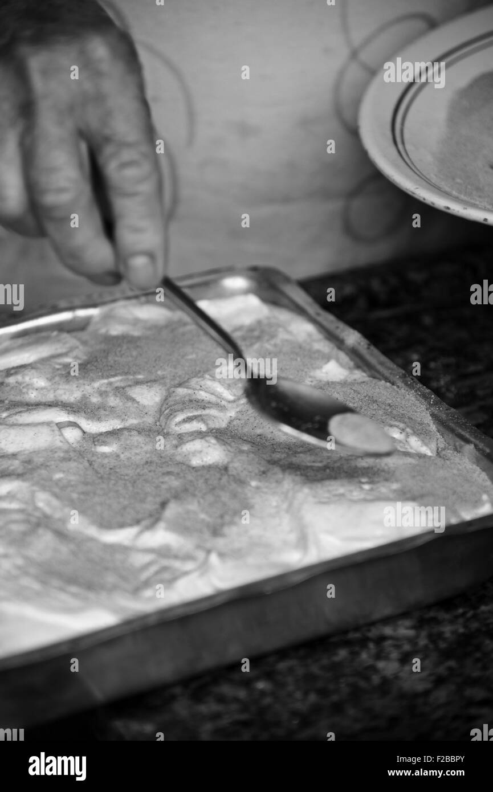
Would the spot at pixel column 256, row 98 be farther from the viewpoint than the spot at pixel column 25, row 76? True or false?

true

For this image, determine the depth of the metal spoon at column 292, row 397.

57.3 centimetres

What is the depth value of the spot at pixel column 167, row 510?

52.3 centimetres

